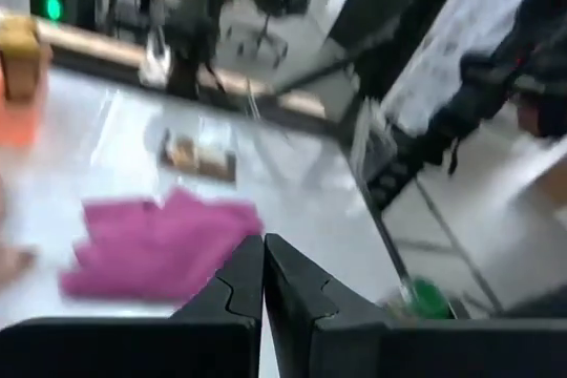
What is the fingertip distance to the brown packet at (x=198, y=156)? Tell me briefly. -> 17.7 in.
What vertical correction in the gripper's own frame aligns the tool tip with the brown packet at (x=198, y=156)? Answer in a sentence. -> It's 3.1 in down in the gripper's frame.
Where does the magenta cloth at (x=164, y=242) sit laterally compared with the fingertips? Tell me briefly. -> Should be 3.5 in to the left.
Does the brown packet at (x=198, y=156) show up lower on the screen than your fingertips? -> No.
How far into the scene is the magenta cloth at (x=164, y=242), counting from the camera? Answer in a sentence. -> It's 14.7 in away.
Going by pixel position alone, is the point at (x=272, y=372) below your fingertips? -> Yes.
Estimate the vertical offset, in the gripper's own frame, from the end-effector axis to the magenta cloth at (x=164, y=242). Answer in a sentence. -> You'd move 4.9 in down.
